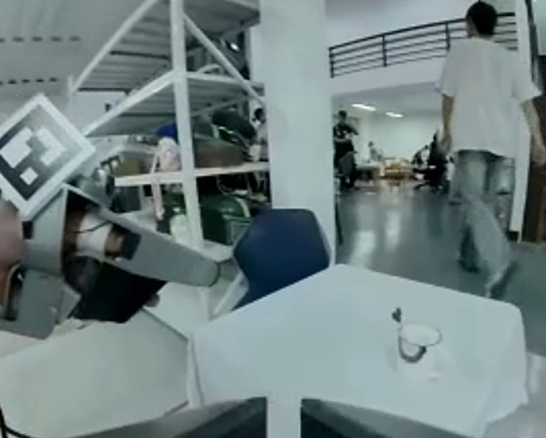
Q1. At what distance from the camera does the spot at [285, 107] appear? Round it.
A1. ~59in

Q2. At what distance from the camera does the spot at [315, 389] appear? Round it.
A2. ~21in

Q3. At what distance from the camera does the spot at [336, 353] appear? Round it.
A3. ~25in

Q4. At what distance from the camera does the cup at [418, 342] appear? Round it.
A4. ~19in

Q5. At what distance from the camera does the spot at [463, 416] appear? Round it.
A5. ~16in

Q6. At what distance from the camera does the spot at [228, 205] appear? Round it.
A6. ~68in

